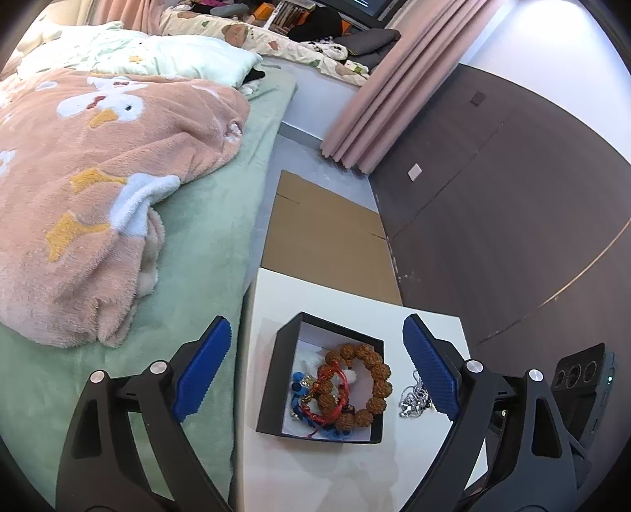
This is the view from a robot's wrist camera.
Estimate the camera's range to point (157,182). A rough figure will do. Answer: Point (157,182) is at a depth of 22 cm.
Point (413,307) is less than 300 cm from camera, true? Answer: yes
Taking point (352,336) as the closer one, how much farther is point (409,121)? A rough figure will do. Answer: With point (352,336) set to zero depth, point (409,121) sits at 114 cm.
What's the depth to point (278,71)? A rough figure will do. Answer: Point (278,71) appears at a camera distance of 110 cm.
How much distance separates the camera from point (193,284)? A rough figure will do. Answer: Point (193,284) lies at roughly 24 cm from the camera.
